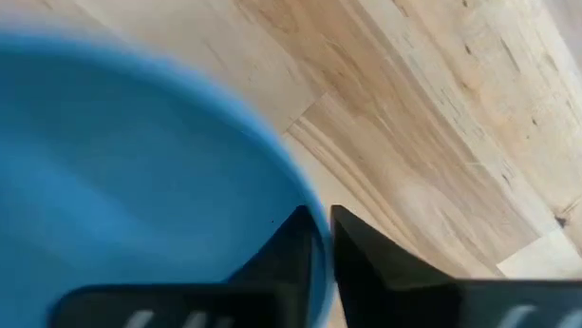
Prompt: What distance is point (373, 35) from the camera at in millimeters? Tell me briefly.
Response: About 130mm.

Prompt: If you measured from the camera, would point (91, 34) or point (359, 304) be closer? Tell me briefly.
Response: Point (359, 304) is closest.

Prompt: is point (529, 235) nearer to camera compared to point (416, 34)
Response: No.

Prompt: Please determine how far apart point (359, 304) and point (529, 235) are. Answer in millimeters. Tell me briefly.
Response: It's about 178mm.

Prompt: What's the distance to point (410, 164) from the camera position in millimeters? Tell me briefly.
Response: Estimated at 160mm.

